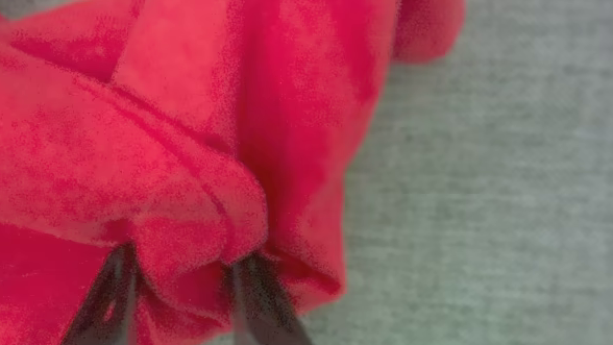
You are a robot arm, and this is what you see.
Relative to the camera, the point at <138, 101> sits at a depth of 84 millimetres.
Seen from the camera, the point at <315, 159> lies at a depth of 88 millimetres.
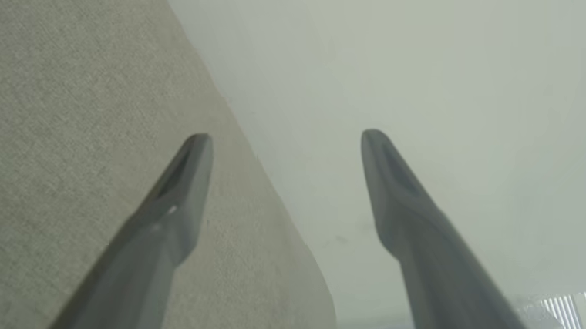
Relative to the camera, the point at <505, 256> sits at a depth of 1078 millimetres.
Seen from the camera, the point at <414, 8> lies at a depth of 591 millimetres.
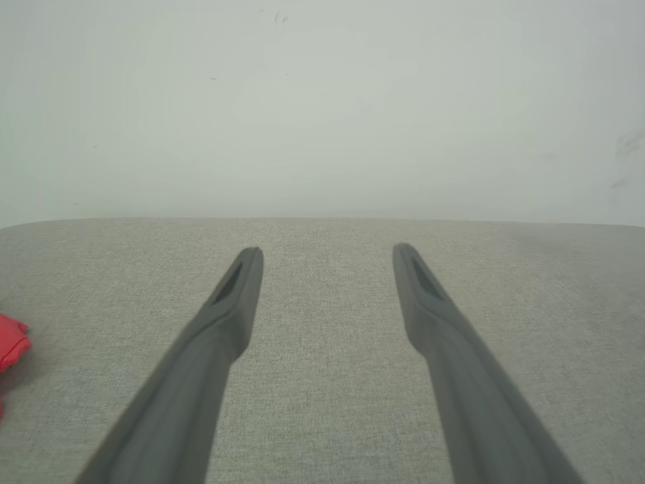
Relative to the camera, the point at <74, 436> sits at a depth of 204 millimetres.
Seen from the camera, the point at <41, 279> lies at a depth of 329 millimetres.
